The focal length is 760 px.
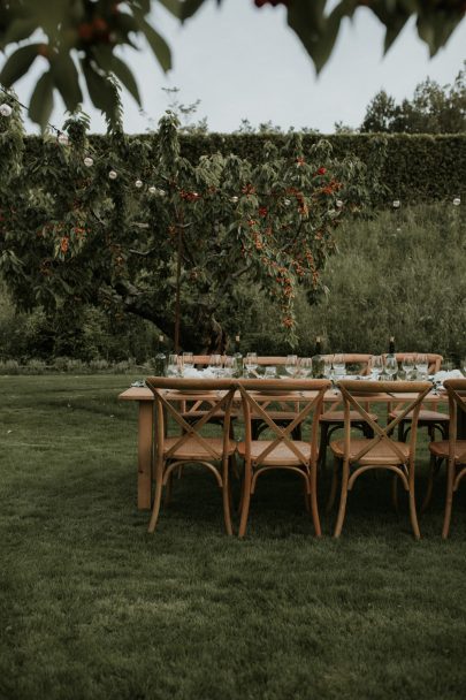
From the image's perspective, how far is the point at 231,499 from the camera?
17.1 feet

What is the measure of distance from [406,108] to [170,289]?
25643 mm

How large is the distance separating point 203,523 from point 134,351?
9780 millimetres

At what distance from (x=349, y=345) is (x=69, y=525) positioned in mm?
9721

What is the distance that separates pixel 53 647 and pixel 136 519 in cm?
190

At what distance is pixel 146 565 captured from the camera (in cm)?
398

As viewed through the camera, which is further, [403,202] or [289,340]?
[403,202]

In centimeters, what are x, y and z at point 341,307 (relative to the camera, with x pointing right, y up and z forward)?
(210, 81, 1477)

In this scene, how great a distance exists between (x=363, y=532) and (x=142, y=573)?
1478 millimetres

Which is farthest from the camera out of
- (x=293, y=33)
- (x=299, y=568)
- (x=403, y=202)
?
(x=403, y=202)

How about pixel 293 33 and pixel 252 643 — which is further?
pixel 252 643

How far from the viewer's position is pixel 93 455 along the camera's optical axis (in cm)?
707

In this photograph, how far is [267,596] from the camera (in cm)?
356

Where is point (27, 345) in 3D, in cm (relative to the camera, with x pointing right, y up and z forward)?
(-398, 8, 1470)

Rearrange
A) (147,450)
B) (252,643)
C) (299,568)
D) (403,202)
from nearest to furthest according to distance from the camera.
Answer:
1. (252,643)
2. (299,568)
3. (147,450)
4. (403,202)

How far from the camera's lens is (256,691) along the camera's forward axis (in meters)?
2.67

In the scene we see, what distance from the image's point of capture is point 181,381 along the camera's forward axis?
170 inches

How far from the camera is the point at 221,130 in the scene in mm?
19953

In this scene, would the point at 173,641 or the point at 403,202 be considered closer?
the point at 173,641

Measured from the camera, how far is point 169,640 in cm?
308

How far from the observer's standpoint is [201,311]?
9.28 meters

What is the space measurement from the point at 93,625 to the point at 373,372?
315 cm

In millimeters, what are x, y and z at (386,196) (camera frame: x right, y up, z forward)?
(3944, 3959, 19609)
